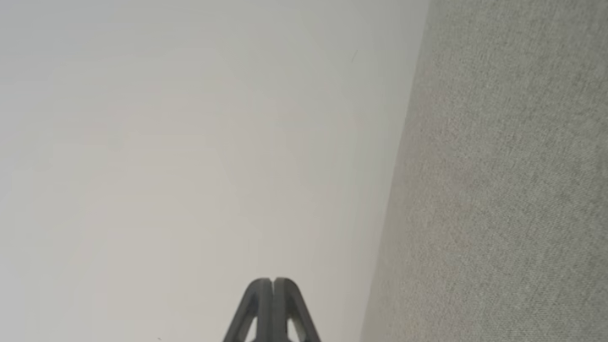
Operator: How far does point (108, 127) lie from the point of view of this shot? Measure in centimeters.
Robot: About 52.1 centimeters
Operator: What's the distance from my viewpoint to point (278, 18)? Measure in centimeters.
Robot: About 52.7 centimeters
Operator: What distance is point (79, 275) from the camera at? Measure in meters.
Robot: About 0.575 meters
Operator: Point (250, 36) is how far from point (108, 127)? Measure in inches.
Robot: About 8.3 inches
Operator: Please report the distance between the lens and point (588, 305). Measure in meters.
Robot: About 0.162 meters
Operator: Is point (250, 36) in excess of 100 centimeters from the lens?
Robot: No
